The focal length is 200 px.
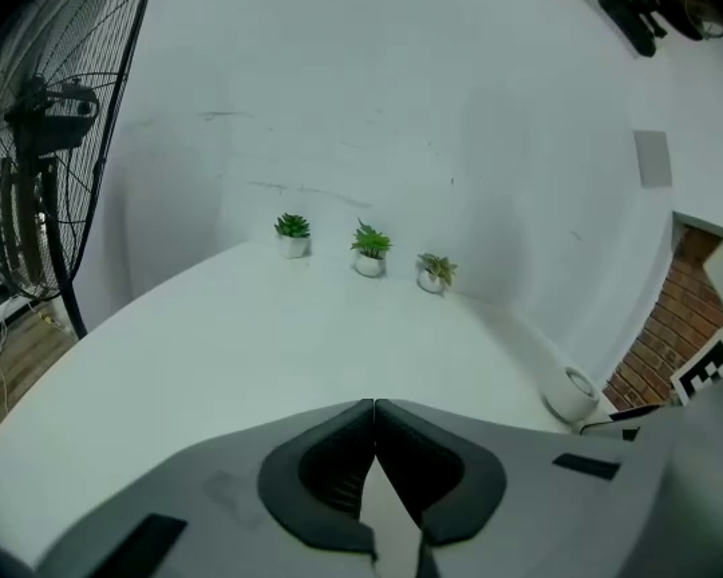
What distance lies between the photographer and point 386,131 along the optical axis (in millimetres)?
360

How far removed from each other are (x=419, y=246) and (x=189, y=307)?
1.433ft

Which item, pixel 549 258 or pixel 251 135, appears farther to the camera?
pixel 549 258

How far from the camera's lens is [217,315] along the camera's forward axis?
7.71 inches

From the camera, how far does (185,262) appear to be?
44.8 cm

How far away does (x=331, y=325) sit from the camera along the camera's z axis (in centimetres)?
23.7

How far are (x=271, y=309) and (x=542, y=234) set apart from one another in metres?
0.665

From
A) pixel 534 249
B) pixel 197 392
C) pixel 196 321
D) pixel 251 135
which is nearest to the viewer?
pixel 197 392

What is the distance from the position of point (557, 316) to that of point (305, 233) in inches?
33.05

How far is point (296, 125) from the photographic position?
13.75 inches

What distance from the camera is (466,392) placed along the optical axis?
183 millimetres

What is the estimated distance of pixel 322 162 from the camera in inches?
15.06

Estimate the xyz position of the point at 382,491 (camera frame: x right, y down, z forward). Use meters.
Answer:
(0.012, 0.125, 0.090)

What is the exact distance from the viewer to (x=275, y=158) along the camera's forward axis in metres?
0.374

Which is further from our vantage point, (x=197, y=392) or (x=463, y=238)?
(x=463, y=238)

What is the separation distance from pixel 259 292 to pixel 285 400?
6.67 inches

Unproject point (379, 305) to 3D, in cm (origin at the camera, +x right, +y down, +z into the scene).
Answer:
(2.9, 2.6, 31.7)

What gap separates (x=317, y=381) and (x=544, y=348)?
0.479 meters

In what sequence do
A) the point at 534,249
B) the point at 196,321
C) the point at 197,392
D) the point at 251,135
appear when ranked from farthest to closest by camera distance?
the point at 534,249, the point at 251,135, the point at 196,321, the point at 197,392

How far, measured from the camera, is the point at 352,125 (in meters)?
0.354

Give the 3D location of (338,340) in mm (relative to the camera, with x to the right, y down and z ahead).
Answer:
(-26, 56, 215)

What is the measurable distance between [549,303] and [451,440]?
74.2 centimetres

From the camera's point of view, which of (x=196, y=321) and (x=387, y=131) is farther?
(x=387, y=131)
